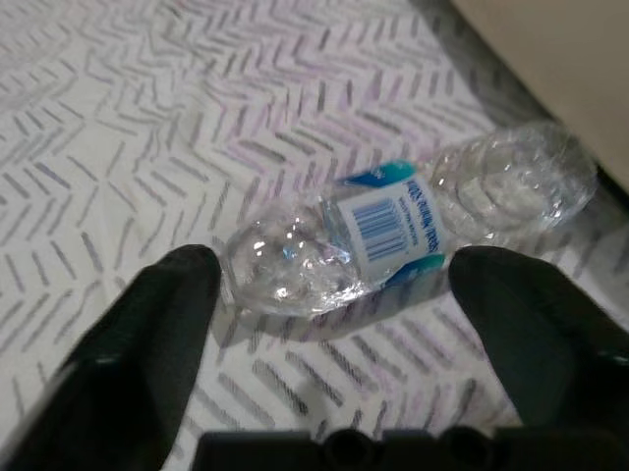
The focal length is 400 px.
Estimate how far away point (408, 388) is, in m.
0.19
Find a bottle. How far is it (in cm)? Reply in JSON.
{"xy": [385, 226], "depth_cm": 16.8}
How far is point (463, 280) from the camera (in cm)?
10.1
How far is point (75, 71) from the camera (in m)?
0.32
